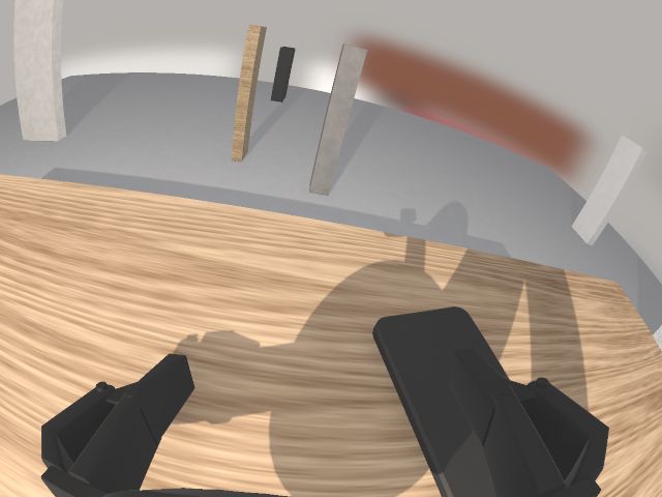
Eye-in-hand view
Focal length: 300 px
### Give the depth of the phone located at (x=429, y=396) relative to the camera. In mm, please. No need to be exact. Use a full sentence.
The phone located at (x=429, y=396) appears at a camera distance of 133 millimeters.

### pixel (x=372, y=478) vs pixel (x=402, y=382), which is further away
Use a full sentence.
Given pixel (x=372, y=478) and pixel (x=402, y=382), the farther one from the lens is pixel (x=402, y=382).

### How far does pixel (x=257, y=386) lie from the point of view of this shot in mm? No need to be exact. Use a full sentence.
The photo places pixel (x=257, y=386) at a depth of 127 millimeters.

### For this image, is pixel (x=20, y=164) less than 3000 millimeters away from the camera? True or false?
True.

